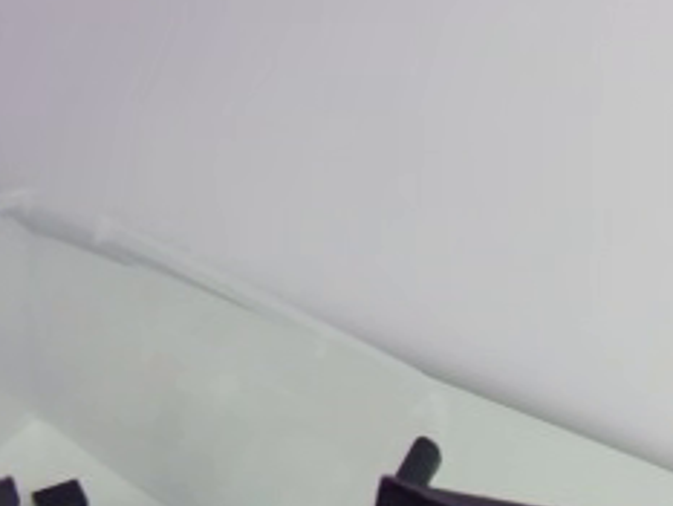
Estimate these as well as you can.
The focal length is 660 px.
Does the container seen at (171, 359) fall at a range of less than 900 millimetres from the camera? Yes.
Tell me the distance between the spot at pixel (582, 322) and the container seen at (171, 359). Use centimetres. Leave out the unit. 35.3
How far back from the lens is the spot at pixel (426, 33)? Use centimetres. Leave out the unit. 46.1
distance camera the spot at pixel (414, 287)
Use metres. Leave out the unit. 0.564
